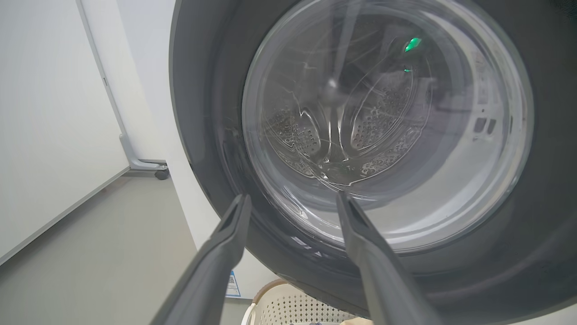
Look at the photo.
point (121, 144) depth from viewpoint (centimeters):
100.3
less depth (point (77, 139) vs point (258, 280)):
point (258, 280)
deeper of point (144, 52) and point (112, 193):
point (112, 193)
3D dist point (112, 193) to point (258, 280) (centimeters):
84.1
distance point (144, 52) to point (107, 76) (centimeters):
85.0
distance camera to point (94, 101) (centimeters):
85.9
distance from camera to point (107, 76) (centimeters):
87.6
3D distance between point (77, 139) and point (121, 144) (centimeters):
19.1
